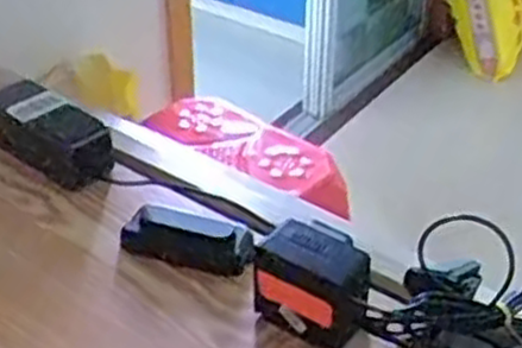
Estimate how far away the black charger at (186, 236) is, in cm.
73.6
